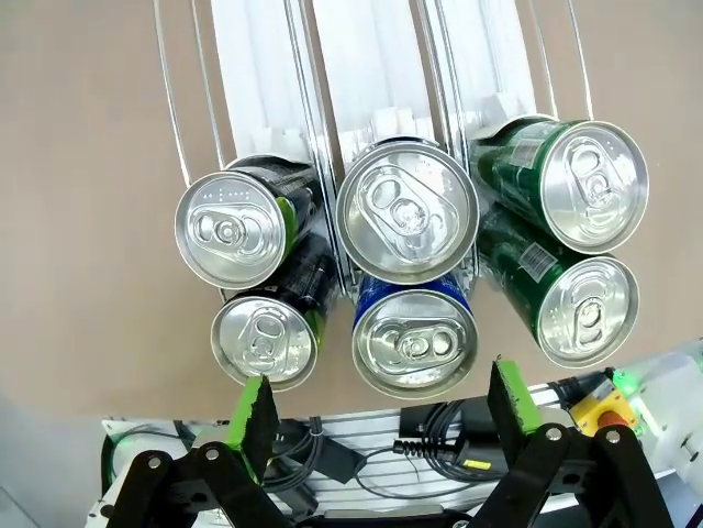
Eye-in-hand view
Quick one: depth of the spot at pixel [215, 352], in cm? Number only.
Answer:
18.2
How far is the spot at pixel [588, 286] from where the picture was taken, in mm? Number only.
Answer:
141
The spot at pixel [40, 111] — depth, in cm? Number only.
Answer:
26.9
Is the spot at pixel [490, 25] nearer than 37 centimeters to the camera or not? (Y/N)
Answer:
Y
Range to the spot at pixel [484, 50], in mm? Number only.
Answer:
233
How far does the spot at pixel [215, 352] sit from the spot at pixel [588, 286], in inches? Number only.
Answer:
6.7
